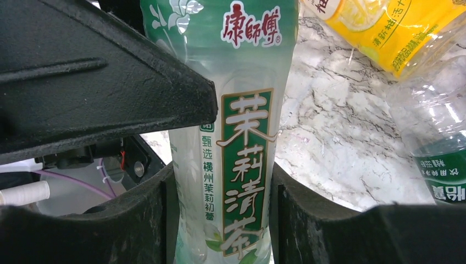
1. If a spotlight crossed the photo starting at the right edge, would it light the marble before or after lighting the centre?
Before
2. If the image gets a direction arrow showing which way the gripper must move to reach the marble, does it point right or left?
Right
